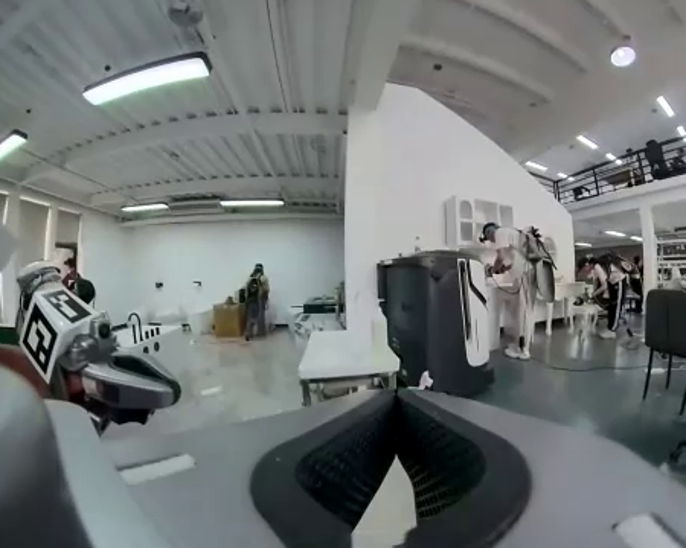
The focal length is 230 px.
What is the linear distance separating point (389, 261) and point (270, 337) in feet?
12.18

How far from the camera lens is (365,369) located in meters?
1.06

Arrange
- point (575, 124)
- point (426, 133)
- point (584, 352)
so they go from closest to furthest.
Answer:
point (584, 352) < point (426, 133) < point (575, 124)

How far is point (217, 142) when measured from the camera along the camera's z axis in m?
2.76

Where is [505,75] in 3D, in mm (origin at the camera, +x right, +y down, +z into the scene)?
(3679, -5028, 3681)

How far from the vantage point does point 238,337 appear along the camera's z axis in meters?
4.53

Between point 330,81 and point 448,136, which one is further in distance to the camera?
point 448,136

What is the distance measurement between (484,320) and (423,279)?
1.898ft

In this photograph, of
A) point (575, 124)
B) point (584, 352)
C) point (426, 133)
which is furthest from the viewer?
point (575, 124)

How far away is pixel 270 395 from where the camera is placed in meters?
2.29

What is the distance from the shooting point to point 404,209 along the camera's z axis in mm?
2646

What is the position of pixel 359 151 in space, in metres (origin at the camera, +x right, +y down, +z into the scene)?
(0.103, -1.045, 1.839)

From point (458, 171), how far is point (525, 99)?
201.53 inches

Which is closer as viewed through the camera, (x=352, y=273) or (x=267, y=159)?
(x=352, y=273)

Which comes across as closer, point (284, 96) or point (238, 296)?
point (284, 96)

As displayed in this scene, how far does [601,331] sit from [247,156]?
228.75 inches

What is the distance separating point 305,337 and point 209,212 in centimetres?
407.6

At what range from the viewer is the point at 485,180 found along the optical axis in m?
2.78

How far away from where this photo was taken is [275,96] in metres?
1.98

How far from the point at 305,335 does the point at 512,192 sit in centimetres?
351.5

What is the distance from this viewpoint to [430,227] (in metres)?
2.70

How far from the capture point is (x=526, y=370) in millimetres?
1652

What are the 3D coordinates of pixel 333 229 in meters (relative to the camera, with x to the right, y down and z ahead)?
(-0.237, -1.000, 5.167)
